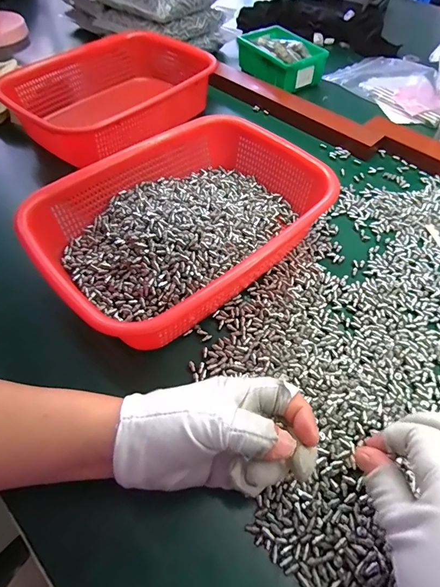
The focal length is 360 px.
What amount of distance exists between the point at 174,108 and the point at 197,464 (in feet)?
1.522

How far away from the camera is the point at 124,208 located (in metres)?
0.383

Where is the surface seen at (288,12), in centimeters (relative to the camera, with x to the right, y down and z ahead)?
(15.0, -61.6, 74.5)

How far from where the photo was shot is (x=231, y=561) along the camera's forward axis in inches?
9.74

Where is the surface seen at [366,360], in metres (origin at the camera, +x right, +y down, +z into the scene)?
(0.133, 0.060, 0.321)

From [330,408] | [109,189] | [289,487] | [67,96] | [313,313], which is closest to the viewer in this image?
[289,487]

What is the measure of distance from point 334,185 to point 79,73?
468 mm

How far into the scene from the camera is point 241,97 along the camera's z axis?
565 millimetres

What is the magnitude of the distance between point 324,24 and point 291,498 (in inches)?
33.70

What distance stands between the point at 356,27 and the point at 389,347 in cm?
70.8

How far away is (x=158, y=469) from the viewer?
0.713 ft

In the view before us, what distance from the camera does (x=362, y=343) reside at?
33.0 cm

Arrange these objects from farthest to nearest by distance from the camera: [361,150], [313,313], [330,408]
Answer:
1. [361,150]
2. [313,313]
3. [330,408]

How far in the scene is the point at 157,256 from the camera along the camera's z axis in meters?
0.344

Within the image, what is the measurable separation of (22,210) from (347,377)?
1.079 ft

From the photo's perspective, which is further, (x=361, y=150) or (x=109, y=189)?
(x=361, y=150)

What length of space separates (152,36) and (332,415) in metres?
0.642

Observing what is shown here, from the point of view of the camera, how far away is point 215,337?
0.338 metres

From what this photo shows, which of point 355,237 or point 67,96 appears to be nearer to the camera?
point 355,237

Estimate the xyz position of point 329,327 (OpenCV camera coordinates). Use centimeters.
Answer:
(10.6, 3.2, 34.1)

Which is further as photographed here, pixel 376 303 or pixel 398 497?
pixel 376 303

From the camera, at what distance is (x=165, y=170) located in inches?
17.00

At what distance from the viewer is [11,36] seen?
2.402 ft
